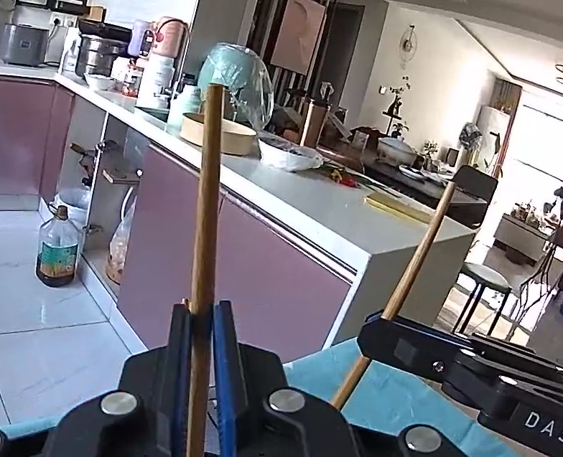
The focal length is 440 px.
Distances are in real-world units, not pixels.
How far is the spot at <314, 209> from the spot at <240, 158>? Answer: 0.32 m
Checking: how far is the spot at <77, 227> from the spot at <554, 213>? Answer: 4.88 m
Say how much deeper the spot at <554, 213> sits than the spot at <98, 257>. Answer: 2.69 m
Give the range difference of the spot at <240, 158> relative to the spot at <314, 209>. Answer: 0.22 m
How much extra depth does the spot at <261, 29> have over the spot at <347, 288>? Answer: 2.60 m
